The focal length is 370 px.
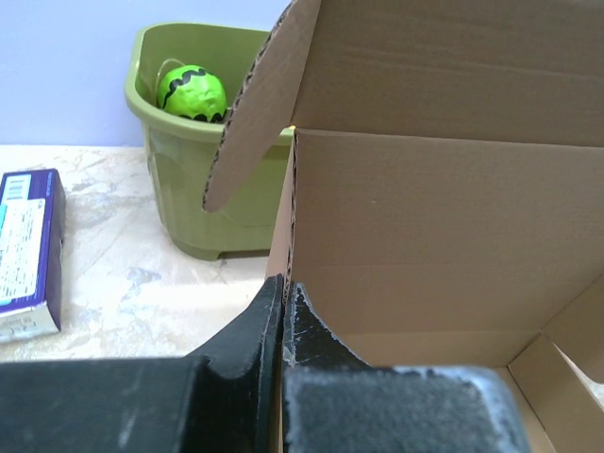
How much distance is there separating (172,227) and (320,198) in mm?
237

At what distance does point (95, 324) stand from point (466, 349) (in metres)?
0.32

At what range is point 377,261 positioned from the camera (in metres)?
0.22

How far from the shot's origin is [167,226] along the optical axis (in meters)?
0.37

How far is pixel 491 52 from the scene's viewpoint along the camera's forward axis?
5.14 inches

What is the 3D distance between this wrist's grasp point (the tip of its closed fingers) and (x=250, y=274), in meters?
0.25

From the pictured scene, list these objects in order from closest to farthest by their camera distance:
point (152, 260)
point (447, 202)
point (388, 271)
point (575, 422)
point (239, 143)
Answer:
point (239, 143), point (447, 202), point (388, 271), point (575, 422), point (152, 260)

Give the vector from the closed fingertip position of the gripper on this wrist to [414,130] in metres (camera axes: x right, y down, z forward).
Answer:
(0.053, -0.066, 0.007)

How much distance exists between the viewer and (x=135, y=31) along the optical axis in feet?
1.43

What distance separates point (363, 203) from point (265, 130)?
73 mm

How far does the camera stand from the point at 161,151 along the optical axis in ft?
0.97

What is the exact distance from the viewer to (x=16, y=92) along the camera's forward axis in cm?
44.4

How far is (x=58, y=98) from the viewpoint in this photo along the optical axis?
0.46m

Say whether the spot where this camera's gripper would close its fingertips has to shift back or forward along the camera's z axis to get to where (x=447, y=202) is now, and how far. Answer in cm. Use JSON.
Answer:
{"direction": "forward", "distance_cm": 4.3}

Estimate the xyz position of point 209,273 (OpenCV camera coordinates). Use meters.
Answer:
(-0.101, 0.045, 0.379)

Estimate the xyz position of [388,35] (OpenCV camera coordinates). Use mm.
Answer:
(26, -64, 120)

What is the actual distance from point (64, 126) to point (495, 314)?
0.55 metres

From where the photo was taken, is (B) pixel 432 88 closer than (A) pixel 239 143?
No

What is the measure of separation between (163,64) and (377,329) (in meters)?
0.39

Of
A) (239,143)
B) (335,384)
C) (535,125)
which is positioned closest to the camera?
(335,384)

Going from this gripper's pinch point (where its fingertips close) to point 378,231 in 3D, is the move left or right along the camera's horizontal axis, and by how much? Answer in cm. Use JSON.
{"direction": "right", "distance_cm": 4.6}

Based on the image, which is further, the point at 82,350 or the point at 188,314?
the point at 188,314

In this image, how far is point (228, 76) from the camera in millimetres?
492

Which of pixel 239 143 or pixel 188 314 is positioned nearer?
pixel 239 143

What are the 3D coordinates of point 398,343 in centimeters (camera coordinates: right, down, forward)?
(7.2, 9.0, 29.0)

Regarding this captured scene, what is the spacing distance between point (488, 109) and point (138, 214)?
1.263ft

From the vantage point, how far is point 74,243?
376 mm
